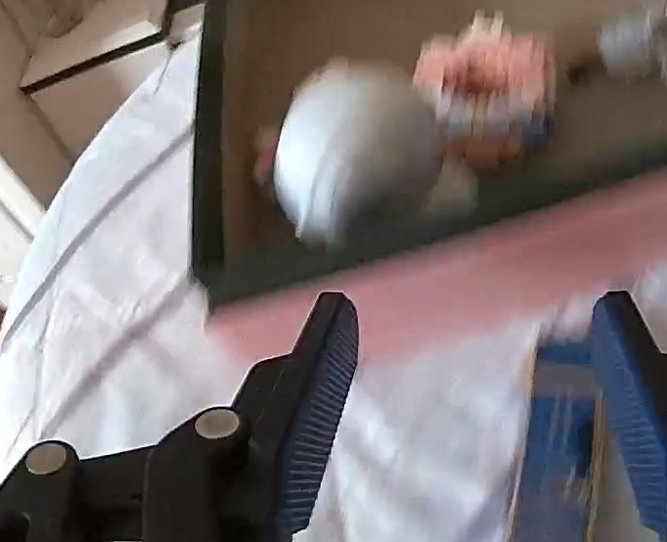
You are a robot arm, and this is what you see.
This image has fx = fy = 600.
Say the depth of point (165,49). -> It's about 91.9 cm away.
What's the depth of point (56,310) in this frame? -> The camera is 22.6 cm from point (56,310).
what depth is point (220,479) at -> About 7.7 cm.
How long would a straight line from point (165,49) to point (390,61) be? -> My estimate is 78.3 cm.
